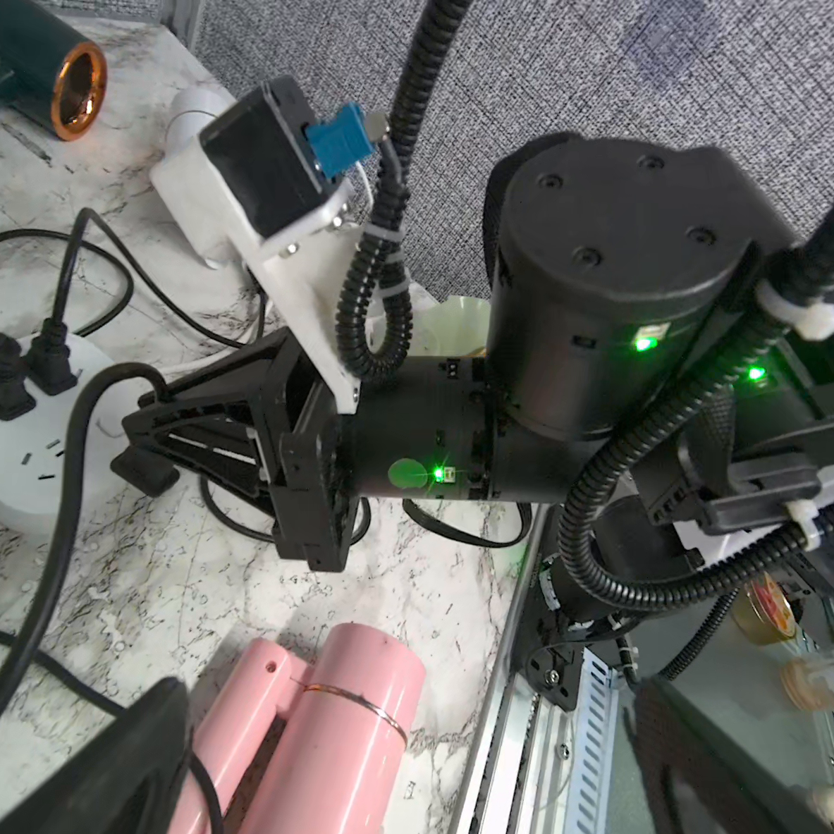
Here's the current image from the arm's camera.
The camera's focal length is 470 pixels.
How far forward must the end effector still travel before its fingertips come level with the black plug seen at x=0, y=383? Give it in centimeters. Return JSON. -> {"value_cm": 16}
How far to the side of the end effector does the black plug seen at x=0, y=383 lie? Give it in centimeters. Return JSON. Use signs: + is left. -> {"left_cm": 20}
